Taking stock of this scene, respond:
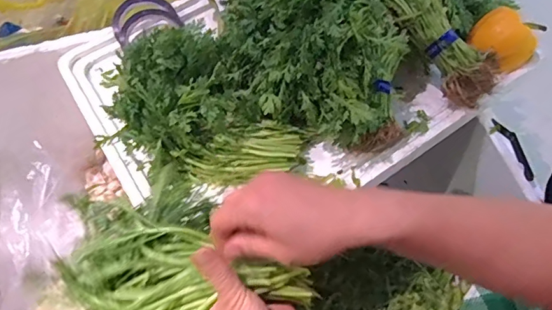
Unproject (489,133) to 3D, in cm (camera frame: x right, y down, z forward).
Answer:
(28.7, -2.8, 60.6)

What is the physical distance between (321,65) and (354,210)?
244 mm

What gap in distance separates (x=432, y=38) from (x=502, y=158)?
7.21 inches

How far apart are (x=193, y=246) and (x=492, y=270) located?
0.762 ft

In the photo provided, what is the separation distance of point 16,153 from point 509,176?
801 millimetres

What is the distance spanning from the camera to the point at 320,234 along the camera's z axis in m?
0.32

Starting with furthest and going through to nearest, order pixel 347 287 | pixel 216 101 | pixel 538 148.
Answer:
pixel 538 148
pixel 347 287
pixel 216 101

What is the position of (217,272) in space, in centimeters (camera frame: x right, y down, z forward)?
(-4.3, 8.6, 33.9)

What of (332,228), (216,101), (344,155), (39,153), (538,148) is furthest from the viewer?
(538,148)

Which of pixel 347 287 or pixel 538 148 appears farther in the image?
pixel 538 148

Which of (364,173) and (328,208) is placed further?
(364,173)

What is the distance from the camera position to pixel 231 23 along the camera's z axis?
0.55m

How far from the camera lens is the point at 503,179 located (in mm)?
581

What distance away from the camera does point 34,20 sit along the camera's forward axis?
0.99 metres

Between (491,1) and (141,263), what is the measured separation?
0.58 metres

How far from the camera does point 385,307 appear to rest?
0.73m

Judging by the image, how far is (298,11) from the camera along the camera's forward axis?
1.684ft

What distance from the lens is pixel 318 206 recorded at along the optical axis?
32.4cm

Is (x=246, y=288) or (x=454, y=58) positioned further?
(x=454, y=58)

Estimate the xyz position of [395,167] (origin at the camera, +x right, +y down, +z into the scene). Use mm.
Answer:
(143, 14, 547)

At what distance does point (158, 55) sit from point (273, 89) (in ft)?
0.45

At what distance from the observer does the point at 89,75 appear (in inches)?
26.24

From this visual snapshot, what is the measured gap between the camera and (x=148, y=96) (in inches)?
20.11
